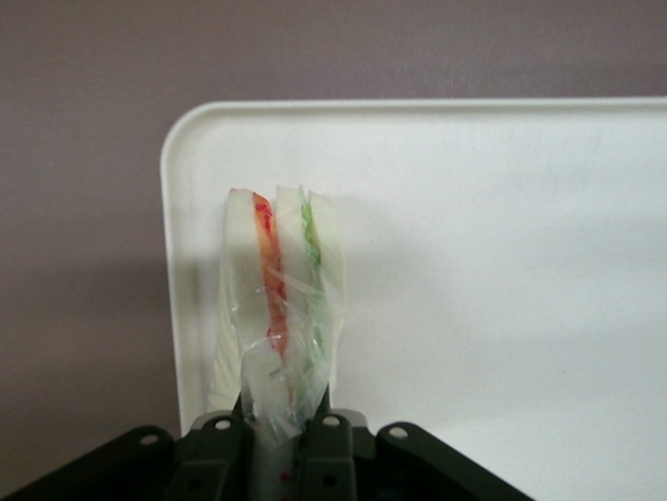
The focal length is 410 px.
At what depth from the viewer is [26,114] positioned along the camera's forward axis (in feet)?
0.75

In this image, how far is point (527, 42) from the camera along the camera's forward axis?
0.708 ft

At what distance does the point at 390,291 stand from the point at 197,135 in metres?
0.14

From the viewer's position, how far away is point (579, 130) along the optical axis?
0.720ft

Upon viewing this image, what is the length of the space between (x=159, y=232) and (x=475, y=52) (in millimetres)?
200

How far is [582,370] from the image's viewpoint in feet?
0.77

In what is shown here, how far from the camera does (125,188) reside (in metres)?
0.23

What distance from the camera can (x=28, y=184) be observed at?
0.23 meters

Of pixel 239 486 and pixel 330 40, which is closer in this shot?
pixel 239 486

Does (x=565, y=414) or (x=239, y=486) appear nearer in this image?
(x=239, y=486)

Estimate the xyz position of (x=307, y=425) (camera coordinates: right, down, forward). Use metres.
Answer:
(-0.008, 0.053, 0.123)

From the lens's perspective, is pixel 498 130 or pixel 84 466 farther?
pixel 498 130

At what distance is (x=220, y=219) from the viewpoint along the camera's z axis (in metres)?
0.23

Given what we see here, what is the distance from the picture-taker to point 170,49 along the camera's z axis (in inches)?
8.77

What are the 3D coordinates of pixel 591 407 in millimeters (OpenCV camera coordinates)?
(152, 92, 237)

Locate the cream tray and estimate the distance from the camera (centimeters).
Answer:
(504,263), 22.9 centimeters

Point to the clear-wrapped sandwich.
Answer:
[278, 304]

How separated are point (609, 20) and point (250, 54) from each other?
0.19 m

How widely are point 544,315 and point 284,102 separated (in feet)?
0.61
